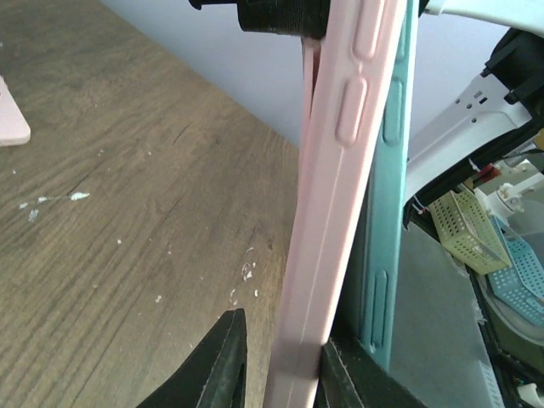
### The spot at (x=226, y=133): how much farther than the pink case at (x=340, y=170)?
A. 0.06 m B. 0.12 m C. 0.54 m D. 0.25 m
C

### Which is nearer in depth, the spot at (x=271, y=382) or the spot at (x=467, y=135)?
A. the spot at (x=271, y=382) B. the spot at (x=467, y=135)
A

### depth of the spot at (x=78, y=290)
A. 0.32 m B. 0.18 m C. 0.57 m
A

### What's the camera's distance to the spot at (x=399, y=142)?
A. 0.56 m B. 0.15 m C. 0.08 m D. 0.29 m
C

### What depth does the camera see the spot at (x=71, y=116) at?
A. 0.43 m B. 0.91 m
A

